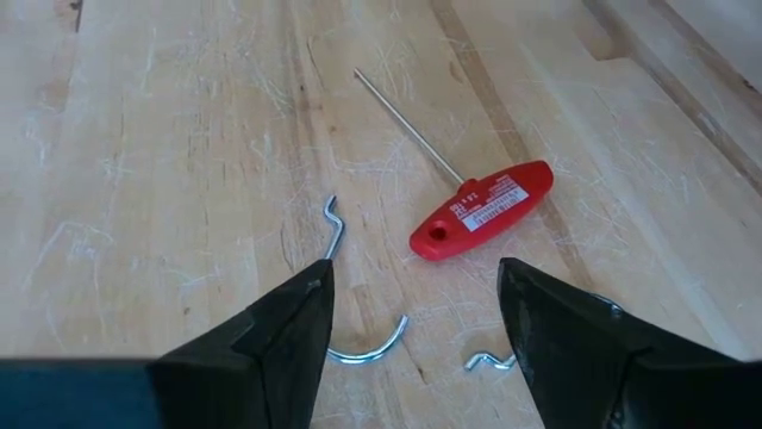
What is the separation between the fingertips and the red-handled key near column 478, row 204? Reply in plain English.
I estimate 70 mm.
